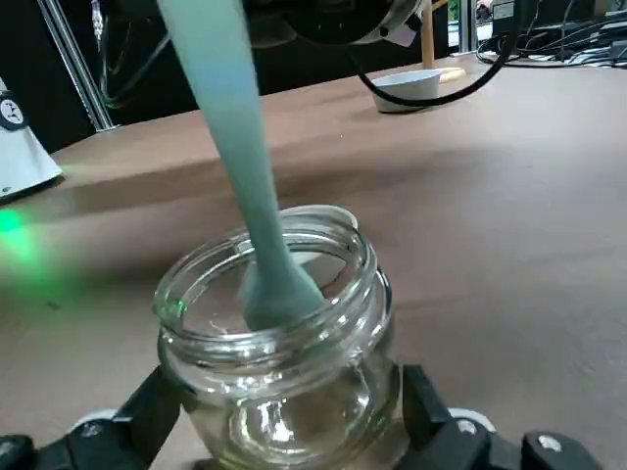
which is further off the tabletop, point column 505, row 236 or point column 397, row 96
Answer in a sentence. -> Of point column 505, row 236 and point column 397, row 96, point column 397, row 96 is higher.
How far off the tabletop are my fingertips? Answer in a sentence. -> The fingertips are 1.7 cm off the tabletop.
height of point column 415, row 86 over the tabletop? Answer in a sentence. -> Measured up from the tabletop, point column 415, row 86 is at 3.6 cm.
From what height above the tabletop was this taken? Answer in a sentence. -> The camera is 13.4 cm above the tabletop.
